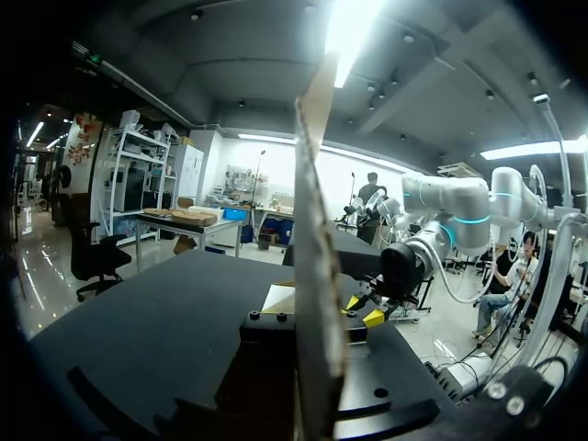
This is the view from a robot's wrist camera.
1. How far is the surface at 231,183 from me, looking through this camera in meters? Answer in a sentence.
The camera is 4.60 m from the surface at 231,183.
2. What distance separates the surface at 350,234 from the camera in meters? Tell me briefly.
2.08 m or so.
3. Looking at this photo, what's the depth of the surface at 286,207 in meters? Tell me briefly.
Around 4.57 m.
